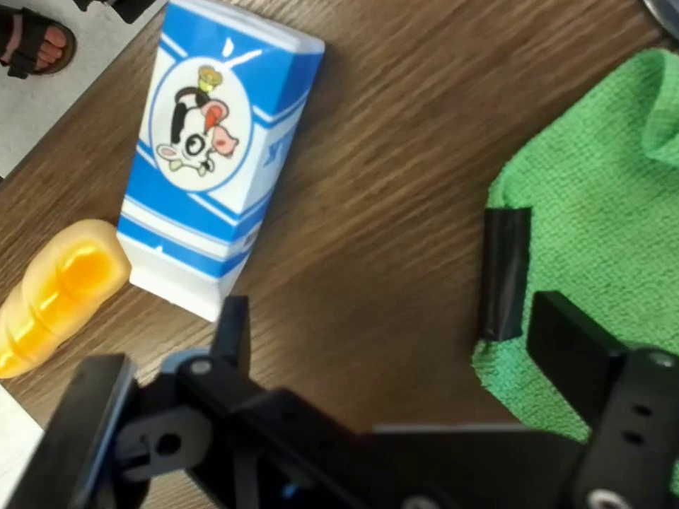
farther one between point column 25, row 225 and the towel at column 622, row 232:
point column 25, row 225
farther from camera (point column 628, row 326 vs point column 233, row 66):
point column 628, row 326
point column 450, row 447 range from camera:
0.093m
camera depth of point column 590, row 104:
0.170m
